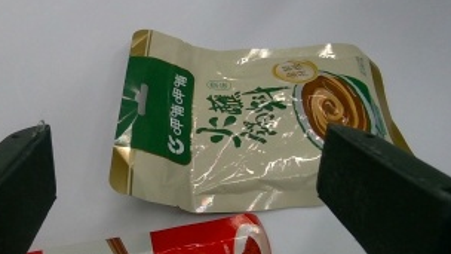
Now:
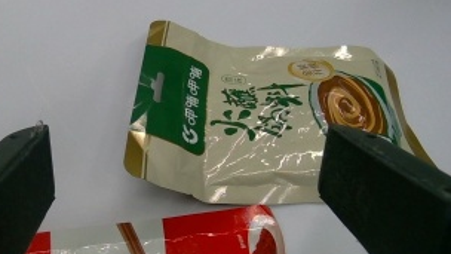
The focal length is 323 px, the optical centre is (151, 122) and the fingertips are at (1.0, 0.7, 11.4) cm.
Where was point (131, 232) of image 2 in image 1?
[120, 247]
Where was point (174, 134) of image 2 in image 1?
[159, 146]
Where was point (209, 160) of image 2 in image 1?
[196, 169]
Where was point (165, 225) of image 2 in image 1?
[153, 238]
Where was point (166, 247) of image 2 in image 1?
out of view
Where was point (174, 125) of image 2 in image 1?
[159, 137]
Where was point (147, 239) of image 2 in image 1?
[136, 253]
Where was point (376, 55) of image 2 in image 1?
[360, 52]
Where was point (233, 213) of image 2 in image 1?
[219, 223]
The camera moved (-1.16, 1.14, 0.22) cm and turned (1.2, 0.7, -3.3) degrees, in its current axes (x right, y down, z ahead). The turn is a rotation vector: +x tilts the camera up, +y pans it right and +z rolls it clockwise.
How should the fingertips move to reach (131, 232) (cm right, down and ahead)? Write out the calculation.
Same point in image 1: (120, 247)
Lens distortion: small
Without the rotation = (120, 247) rotated by (-1.2, -0.7, 3.3) degrees = (108, 253)
Shift in x = 108 - 131 = -23 px
Pixels from centre = 108 - 151 = -43 px
Depth = (focal length · move right - pixels from centre · move ahead) / shift = (323 · (-1.16) - (-43) · 0.22) / (-23) = (-374.68 - (-9.46)) / (-23) = -365.22 / (-23) = 15.9 cm
Right of the camera = (x - centre x) · depth / focal length = (131 - 151) · 15.9 / 323 = -1.0 cm
Down from the camera = (y - centre y) · depth / focal length = (232 - 122) · 15.9 / 323 = 5.4 cm
Offset = (right, down, depth) - fingertips = (-1.0, 5.4, 15.9) - (1.0, 0.7, 11.4) = (-2.0, 4.7, 4.5) cm
Between the fingers? no
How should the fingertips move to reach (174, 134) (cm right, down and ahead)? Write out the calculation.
Same point in image 1: (159, 146)
Lens distortion: small
Without the rotation = (159, 146) rotated by (-1.2, -0.7, 3.3) degrees = (153, 153)
Shift in x = 153 - 174 = -21 px
Pixels from centre = 153 - 151 = 2 px
Depth = (focal length · move right - pixels from centre · move ahead) / shift = (323 · (-1.16) - 2 · 0.22) / (-21) = (-374.68 - 0.44) / (-21) = -375.12 / (-21) = 17.9 cm
Right of the camera = (x - centre x) · depth / focal length = (174 - 151) · 17.9 / 323 = 1.3 cm
Down from the camera = (y - centre y) · depth / focal length = (134 - 122) · 17.9 / 323 = 0.7 cm
Offset = (right, down, depth) - fingertips = (1.3, 0.7, 17.9) - (1.0, 0.7, 11.4) = (0.3, 0.0, 6.5) cm
Between the fingers? no
